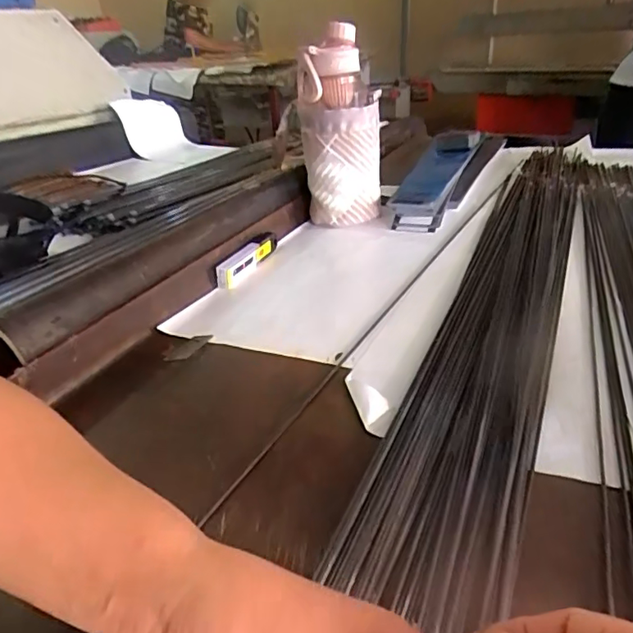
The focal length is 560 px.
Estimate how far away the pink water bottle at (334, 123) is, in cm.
73.0
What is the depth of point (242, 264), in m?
0.640
